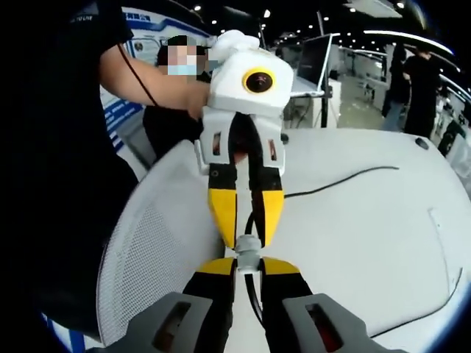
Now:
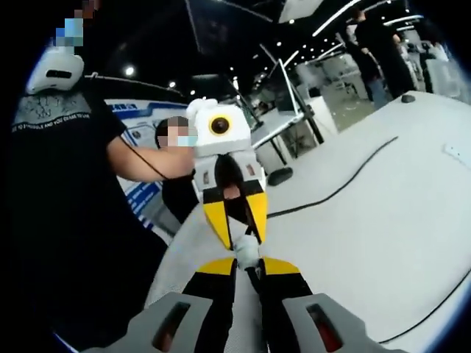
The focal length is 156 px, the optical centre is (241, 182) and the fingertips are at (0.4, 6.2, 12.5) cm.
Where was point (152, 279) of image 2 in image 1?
[116, 223]
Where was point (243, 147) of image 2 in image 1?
[272, 115]
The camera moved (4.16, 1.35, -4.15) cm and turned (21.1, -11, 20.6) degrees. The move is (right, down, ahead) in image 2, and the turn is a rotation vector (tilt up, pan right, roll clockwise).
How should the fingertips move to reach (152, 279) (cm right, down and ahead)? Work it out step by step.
In image 1: (116, 223)
Lens distortion: too large to triangulate
Depth: about 20.4 cm
Right of the camera: about -15.8 cm
Down from the camera: about 17.0 cm
From the fingertips = (right, down, depth) - fingertips = (-15.8, 17.0, 20.4) - (0.4, 6.2, 12.5) = (-16.2, 10.8, 7.9) cm
Between the fingers? no
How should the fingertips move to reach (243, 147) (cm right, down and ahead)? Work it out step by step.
In image 1: (272, 115)
Lens distortion: small
With the camera's turn undone = (272, 115) rotated by (-21.1, 11, -20.6) degrees = (285, 162)
Shift in x = 285 - 243 = 42 px
Pixels from centre = 285 - 241 = 44 px
Depth = (focal length * move right - pixels from centre * move ahead) / shift = (156 * 4.16 - 44 * (-4.15)) / 42 = (648.96 - (-182.6)) / 42 = 831.56 / 42 = 19.8 cm
Right of the camera: about 0.2 cm
Down from the camera: about -4.6 cm
From the fingertips = (right, down, depth) - fingertips = (0.2, -4.6, 19.8) - (0.4, 6.2, 12.5) = (-0.2, -10.8, 7.3) cm
Between the fingers? no
